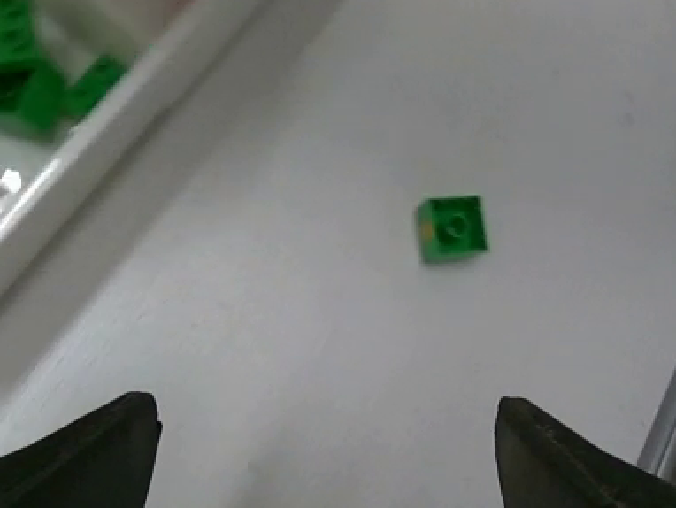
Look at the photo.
| the white tray seen at x=186, y=36 to the green lego seen at x=450, y=222 straight line (millimetres) | 172 |
| the white tray z distance from camera (millimetres) | 273 |
| the green lego seen at x=450, y=222 depth (from camera) (millimetres) | 383 |
